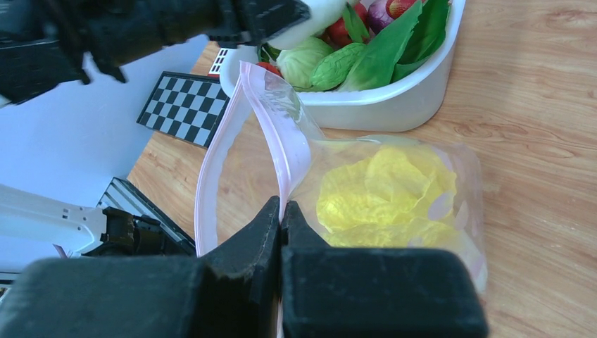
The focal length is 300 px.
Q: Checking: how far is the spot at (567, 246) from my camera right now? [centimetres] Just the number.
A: 31.9
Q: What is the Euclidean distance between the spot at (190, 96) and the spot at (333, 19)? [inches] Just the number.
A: 15.5
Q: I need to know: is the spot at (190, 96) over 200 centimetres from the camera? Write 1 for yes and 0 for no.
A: 0
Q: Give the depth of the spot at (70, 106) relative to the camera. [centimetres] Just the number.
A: 68.9
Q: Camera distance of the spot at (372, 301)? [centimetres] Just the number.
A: 3.0
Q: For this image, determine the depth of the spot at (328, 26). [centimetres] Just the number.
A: 49.9
